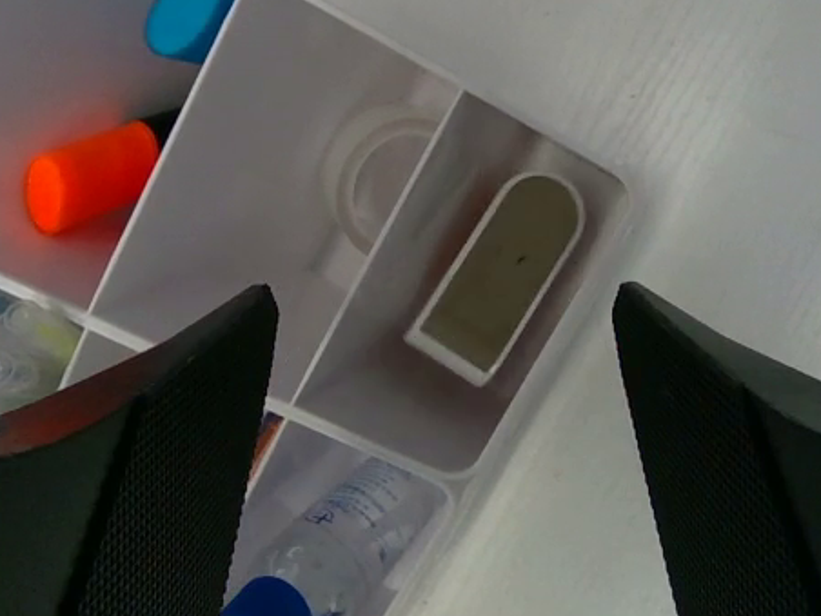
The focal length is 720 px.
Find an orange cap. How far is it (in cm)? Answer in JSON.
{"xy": [97, 175], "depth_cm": 19.6}
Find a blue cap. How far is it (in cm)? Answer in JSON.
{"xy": [186, 19], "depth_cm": 19.3}
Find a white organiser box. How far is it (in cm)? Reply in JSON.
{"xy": [48, 64], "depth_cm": 18.0}
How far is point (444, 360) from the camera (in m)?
0.205
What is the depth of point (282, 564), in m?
0.191
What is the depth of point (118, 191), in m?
0.202
